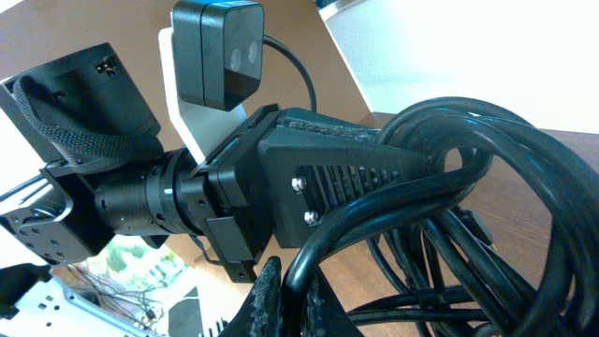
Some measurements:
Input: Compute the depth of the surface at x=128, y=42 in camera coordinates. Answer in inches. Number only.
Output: 30.7
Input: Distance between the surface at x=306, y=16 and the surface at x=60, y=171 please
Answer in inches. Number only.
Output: 36.7
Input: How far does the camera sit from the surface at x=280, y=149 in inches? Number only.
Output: 5.6
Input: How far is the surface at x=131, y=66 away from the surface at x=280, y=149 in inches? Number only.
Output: 32.2
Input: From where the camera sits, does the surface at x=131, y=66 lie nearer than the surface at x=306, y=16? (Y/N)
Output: Y.
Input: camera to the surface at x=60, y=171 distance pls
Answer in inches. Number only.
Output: 7.1
